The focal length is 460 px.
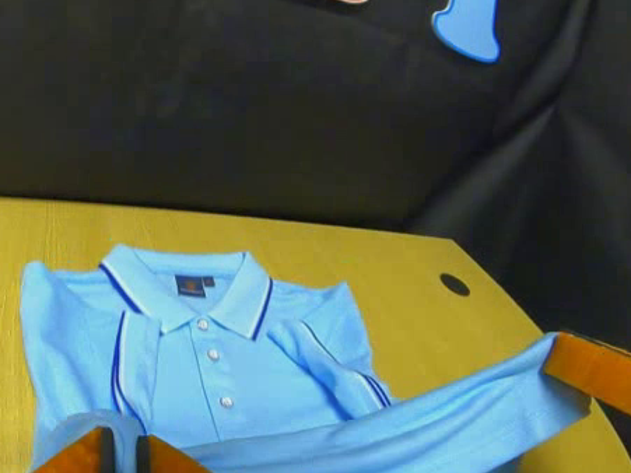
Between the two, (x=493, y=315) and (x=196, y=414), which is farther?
(x=493, y=315)

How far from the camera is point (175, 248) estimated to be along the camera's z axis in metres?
0.424

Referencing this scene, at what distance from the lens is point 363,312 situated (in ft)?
1.498

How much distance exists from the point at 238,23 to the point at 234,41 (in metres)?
0.022

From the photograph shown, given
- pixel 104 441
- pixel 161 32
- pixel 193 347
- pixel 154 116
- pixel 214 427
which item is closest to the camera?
pixel 104 441

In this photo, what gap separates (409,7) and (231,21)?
24.0cm

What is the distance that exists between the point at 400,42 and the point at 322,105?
0.145m

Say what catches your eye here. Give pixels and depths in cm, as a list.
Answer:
- shirt (218, 378): 29.7 cm

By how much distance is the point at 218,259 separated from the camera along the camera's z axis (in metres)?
0.415

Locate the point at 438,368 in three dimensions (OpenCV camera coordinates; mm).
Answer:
(133, 142, 425)

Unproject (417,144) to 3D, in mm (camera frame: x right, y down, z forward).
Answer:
(154, -143, 621)

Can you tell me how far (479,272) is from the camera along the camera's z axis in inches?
27.78

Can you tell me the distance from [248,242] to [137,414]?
28.4cm

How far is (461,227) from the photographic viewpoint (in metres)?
0.785

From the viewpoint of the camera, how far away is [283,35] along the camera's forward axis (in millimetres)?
424

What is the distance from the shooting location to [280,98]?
46.9 cm

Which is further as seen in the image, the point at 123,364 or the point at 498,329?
the point at 498,329

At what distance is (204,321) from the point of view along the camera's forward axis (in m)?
0.345
